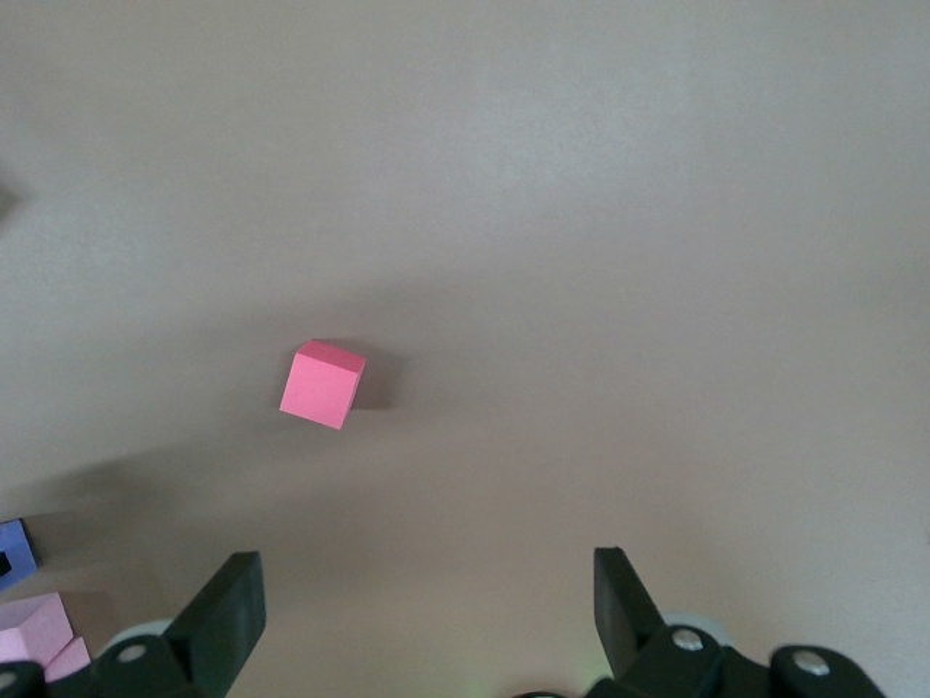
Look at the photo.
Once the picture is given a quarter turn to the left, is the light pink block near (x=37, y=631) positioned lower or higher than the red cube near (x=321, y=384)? Lower.
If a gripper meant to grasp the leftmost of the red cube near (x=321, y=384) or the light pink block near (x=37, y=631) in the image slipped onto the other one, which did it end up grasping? The red cube.
